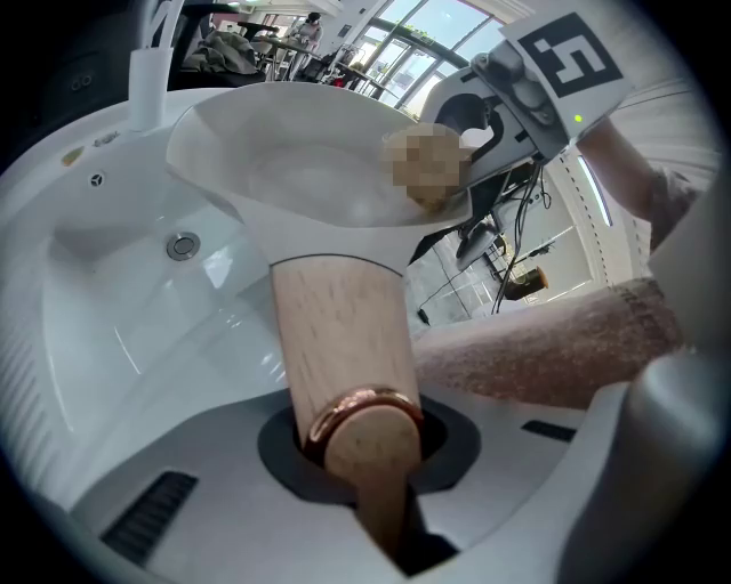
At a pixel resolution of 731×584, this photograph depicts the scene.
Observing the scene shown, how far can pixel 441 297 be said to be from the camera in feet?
6.009

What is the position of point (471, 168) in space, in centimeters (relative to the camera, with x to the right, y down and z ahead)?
(9.4, -10.9, 12.0)

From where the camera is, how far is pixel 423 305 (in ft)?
5.289

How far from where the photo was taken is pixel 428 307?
1.641 meters

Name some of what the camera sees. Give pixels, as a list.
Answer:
- pan (298, 171)

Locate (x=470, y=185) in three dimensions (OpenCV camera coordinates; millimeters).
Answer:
(96, -97, 130)

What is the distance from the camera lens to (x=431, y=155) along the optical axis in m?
0.104

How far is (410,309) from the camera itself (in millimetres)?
1484

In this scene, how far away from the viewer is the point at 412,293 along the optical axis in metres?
1.599

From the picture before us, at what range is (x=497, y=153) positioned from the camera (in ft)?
0.339

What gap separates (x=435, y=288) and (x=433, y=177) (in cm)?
187.8

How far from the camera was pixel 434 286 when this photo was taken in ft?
6.064
